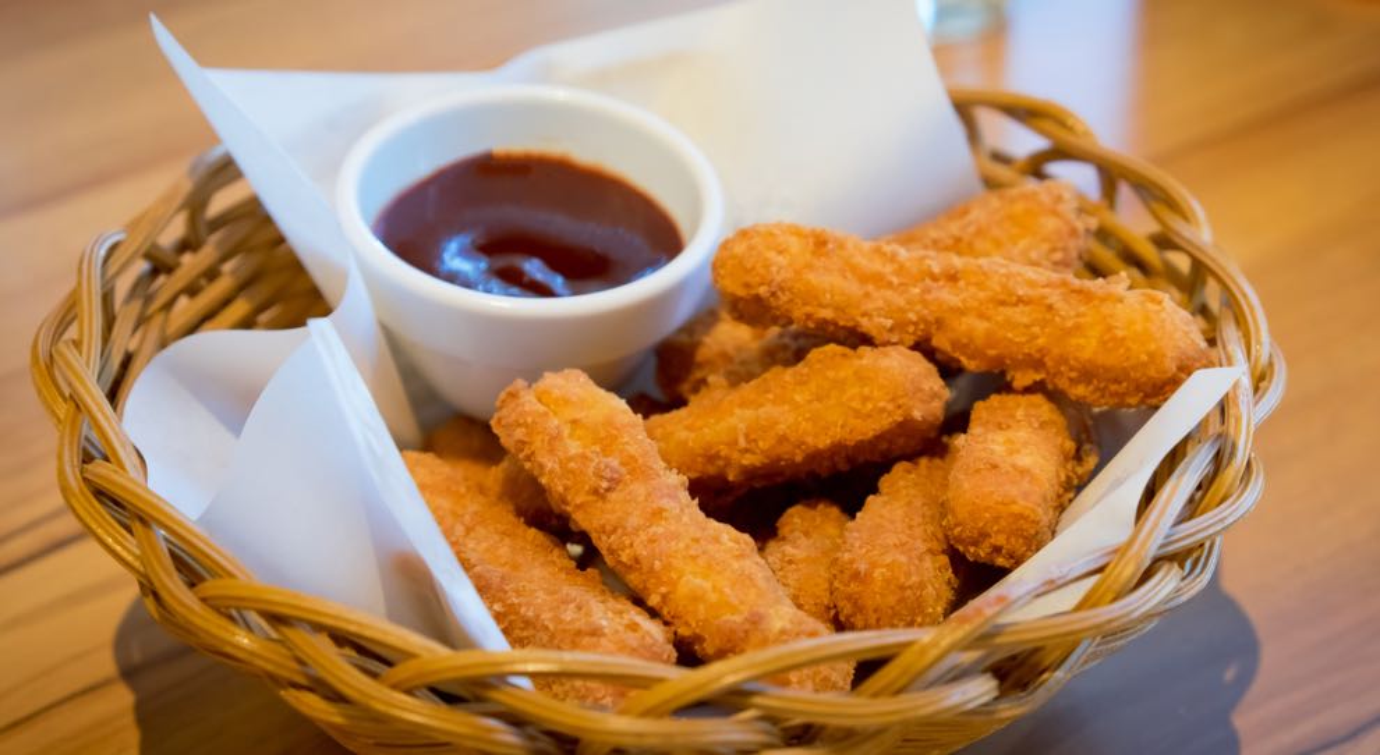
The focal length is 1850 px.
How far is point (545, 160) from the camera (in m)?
0.381
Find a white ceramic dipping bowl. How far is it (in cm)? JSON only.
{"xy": [529, 325], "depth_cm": 34.1}
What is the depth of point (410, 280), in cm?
34.1
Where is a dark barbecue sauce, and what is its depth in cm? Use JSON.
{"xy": [527, 227], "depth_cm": 36.6}
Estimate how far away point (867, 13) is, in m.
0.393
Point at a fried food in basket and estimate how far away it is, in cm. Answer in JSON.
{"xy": [965, 311], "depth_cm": 33.7}
